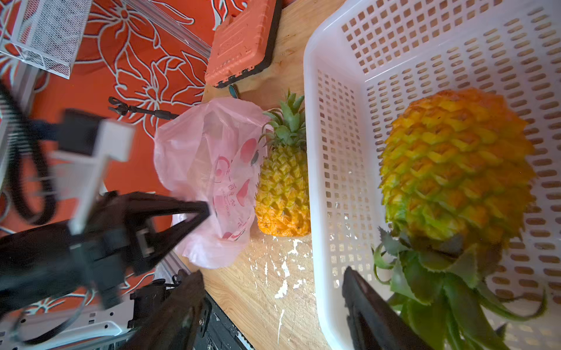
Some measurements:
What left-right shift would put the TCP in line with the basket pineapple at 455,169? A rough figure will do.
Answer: Right 13 centimeters
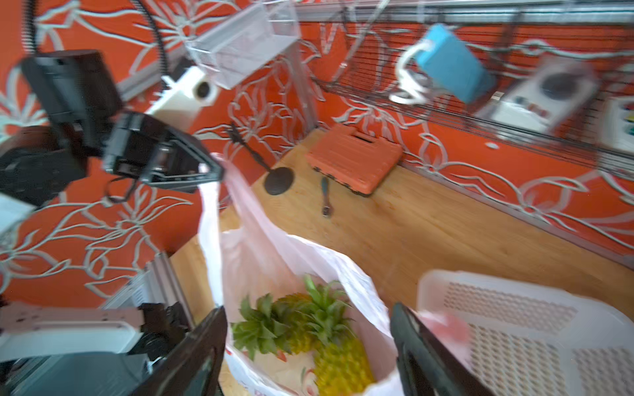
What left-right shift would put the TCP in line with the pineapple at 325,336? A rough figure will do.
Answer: Right 2 centimeters
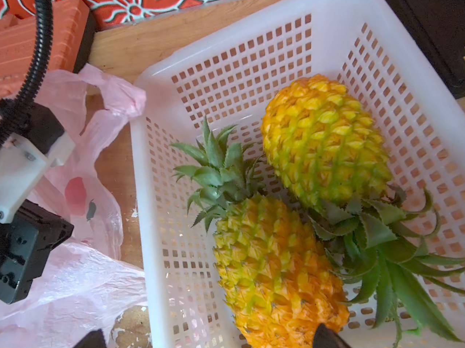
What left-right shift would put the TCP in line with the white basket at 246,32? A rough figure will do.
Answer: Right 4 centimeters
